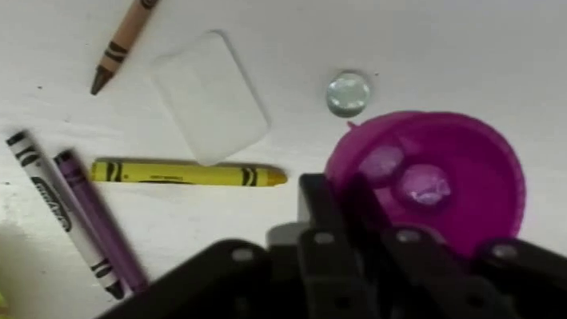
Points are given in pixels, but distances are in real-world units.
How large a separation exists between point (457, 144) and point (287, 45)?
0.10 meters

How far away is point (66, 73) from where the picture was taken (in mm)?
249

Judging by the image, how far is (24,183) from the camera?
0.26 meters

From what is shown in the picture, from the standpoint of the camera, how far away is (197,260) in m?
0.12

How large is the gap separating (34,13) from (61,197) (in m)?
0.08

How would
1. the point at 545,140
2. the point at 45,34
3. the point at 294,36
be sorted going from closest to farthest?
the point at 45,34, the point at 294,36, the point at 545,140

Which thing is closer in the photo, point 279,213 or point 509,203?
point 509,203

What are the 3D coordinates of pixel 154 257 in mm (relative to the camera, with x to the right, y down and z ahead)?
(-62, 47, 277)

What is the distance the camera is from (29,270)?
0.875ft

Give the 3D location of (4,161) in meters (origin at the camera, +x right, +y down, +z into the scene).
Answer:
(-0.125, 0.001, 0.253)

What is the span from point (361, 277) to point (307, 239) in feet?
0.07

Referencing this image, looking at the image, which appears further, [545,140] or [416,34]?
[545,140]

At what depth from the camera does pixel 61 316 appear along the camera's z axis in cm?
27.5

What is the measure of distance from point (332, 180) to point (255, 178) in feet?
0.35

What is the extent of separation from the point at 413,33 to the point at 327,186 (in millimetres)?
140

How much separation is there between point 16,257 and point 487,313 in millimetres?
228

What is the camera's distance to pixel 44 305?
0.27 meters

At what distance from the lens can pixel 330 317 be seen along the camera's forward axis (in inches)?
3.78

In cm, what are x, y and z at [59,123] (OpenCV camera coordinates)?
(-10.0, -1.6, 25.3)

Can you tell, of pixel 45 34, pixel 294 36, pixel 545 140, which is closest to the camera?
pixel 45 34

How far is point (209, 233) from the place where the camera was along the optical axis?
0.916 ft

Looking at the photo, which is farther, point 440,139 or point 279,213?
point 279,213

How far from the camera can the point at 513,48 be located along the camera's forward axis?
28.4 centimetres
